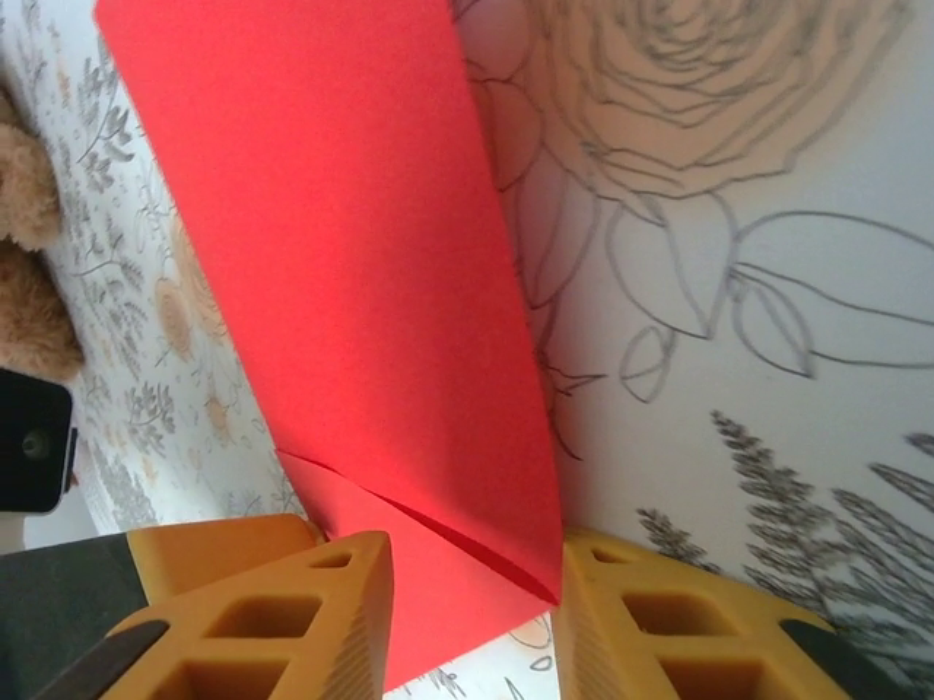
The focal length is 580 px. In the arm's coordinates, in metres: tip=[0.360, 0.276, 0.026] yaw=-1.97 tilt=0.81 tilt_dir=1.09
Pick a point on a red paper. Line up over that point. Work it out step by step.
Red paper: at (313, 127)
Where the gripper would land: (502, 536)
Offset right in the image ~ -0.041 m
Offset up in the image ~ 0.065 m
Image right, in the arm's axes = (cos(yaw), sin(yaw)) = (cos(-1.97), sin(-1.97)) = (-0.389, -0.921)
Image up, in the arm's axes = (-sin(yaw), cos(yaw)) = (0.921, -0.389)
Move = offset right * image right + offset up * image up = -0.041 * (-0.389, -0.921) + 0.065 * (0.921, -0.389) = (0.076, 0.012) m
Target = tip + move = (0.360, 0.276) + (0.076, 0.012) = (0.436, 0.288) m
Distance to move = sqrt(0.076**2 + 0.012**2) = 0.077 m
Lined up already (within 0.02 m)? 0.077 >= 0.02, so no
